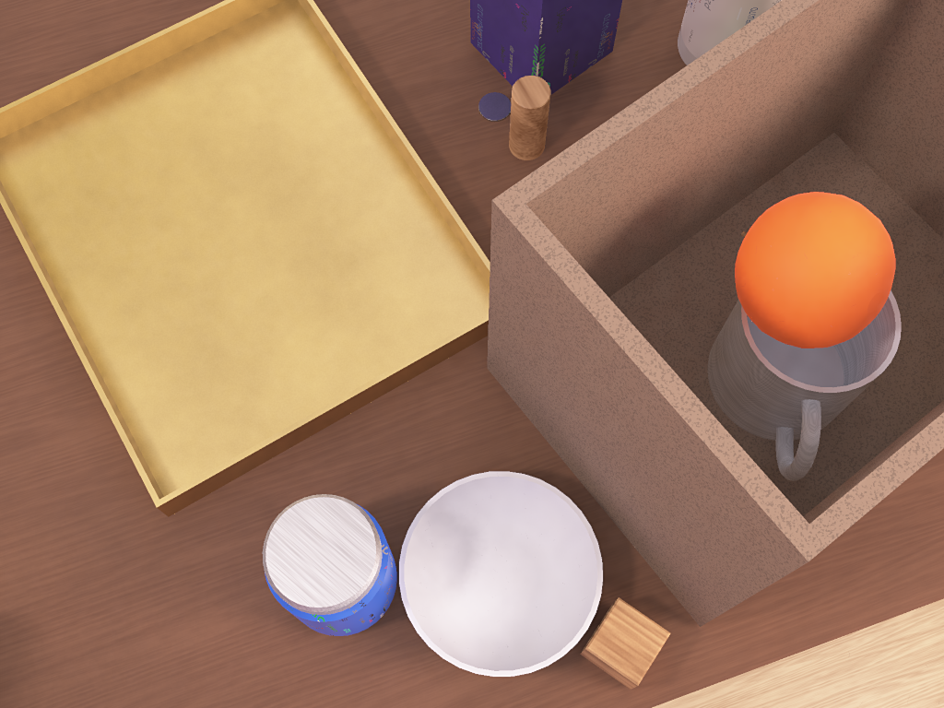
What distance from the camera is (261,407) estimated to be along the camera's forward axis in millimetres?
676

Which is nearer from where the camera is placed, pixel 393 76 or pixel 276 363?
pixel 276 363

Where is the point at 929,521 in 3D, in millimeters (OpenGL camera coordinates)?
(273, -100, -654)

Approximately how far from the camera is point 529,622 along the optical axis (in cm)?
63.0

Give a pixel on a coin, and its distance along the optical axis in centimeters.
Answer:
(494, 107), 75.2 centimeters

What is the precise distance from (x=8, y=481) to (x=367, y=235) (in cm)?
26.8

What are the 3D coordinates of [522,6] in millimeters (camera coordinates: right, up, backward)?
(31, 213, -674)

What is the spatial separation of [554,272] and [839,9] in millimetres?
217

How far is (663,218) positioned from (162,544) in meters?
0.352

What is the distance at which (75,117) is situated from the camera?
2.458ft

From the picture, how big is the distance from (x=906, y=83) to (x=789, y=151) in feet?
0.266

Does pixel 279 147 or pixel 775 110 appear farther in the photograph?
pixel 279 147

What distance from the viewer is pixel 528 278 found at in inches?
19.93

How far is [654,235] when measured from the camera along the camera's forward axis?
0.655 metres

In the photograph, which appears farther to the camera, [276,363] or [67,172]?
[67,172]

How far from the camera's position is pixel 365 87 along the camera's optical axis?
0.730m

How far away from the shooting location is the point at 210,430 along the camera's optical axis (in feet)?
2.204

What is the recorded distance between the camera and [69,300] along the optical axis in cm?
70.2

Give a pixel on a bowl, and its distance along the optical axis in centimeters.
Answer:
[501,573], 64.0 centimeters
